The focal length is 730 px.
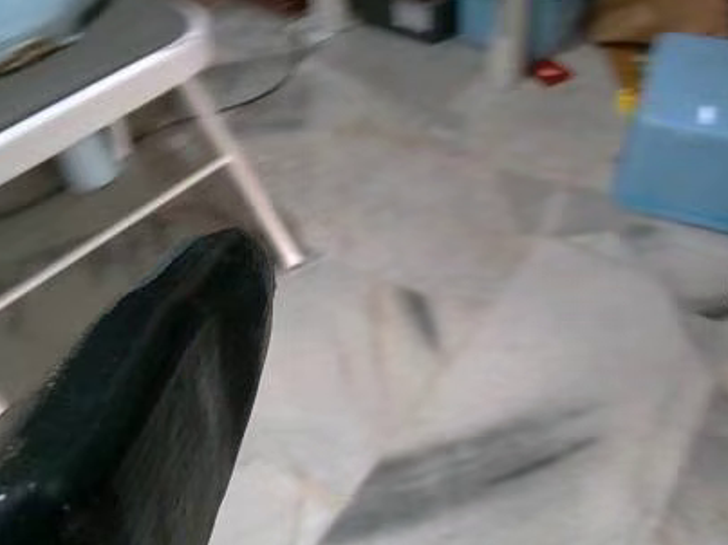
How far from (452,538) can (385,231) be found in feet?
1.534

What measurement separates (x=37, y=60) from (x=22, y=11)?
4.6 cm

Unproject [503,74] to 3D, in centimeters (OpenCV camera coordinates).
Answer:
(25.9, -36.8, 132.8)

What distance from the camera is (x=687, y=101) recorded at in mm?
1011

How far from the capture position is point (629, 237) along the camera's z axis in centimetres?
107.7

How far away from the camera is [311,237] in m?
1.119

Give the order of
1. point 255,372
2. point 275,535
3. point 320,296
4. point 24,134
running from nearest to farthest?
1. point 255,372
2. point 24,134
3. point 275,535
4. point 320,296

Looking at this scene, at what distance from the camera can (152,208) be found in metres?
0.946

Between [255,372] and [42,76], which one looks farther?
[42,76]

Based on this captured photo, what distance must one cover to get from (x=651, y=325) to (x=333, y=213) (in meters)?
0.501

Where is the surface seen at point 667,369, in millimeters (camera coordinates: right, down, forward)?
(393, 126, 922)

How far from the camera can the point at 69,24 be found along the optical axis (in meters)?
0.762

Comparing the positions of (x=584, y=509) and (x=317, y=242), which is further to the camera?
(x=317, y=242)

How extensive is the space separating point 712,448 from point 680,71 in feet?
1.864

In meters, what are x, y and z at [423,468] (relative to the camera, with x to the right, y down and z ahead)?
(0.071, 0.228, 0.867)

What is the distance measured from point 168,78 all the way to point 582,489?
0.640 meters

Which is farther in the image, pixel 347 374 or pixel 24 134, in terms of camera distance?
pixel 347 374

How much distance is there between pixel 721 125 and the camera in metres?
0.969

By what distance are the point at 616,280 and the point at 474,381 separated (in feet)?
0.885

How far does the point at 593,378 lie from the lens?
3.029 ft

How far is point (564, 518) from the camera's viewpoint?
819 millimetres

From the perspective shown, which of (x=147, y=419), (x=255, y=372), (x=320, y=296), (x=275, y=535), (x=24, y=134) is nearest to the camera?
(x=147, y=419)

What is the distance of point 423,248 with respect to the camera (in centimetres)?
108.7
